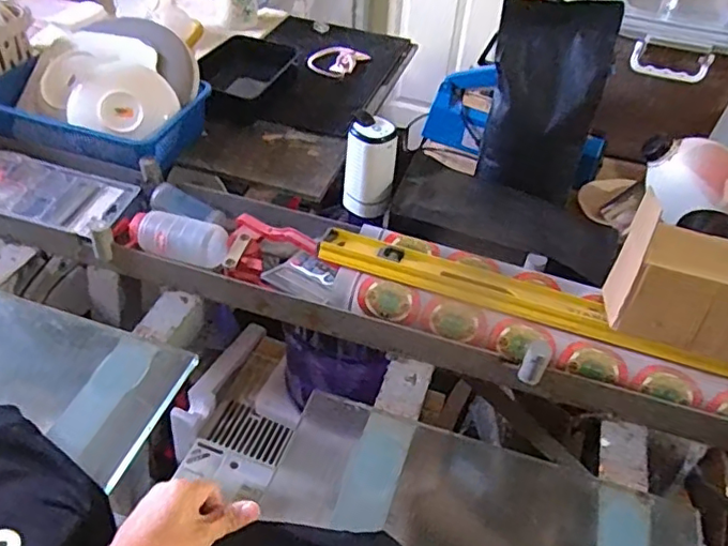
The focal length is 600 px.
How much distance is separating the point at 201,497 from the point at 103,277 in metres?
0.396

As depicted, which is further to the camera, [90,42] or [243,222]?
[90,42]

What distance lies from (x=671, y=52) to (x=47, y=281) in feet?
3.948

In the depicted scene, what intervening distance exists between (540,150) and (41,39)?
3.031ft

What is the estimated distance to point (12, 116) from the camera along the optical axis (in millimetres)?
972

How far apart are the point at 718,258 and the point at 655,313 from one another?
10.1cm

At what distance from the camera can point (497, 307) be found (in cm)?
70.7

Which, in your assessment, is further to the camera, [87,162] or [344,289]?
[87,162]

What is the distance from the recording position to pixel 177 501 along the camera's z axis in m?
0.512

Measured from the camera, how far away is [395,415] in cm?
66.3

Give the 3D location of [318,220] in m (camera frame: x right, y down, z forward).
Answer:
(-0.067, -0.078, 0.881)

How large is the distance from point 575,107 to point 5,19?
35.30 inches

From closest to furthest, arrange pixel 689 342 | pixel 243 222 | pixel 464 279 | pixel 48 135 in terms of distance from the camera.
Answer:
pixel 689 342
pixel 464 279
pixel 243 222
pixel 48 135

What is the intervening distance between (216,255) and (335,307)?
7.00 inches

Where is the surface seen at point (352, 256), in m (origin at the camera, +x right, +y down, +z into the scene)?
(-0.014, -0.020, 0.738)

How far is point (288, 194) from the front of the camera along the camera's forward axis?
95.2 centimetres

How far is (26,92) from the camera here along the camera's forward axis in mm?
1014

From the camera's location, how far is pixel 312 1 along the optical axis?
2209mm

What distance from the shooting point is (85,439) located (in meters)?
0.621

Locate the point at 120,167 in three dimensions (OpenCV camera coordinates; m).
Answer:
(-0.361, -0.156, 0.892)

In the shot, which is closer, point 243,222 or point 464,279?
point 464,279

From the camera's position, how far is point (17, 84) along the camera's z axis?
101.7cm

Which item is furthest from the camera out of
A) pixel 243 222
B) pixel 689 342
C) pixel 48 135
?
pixel 48 135
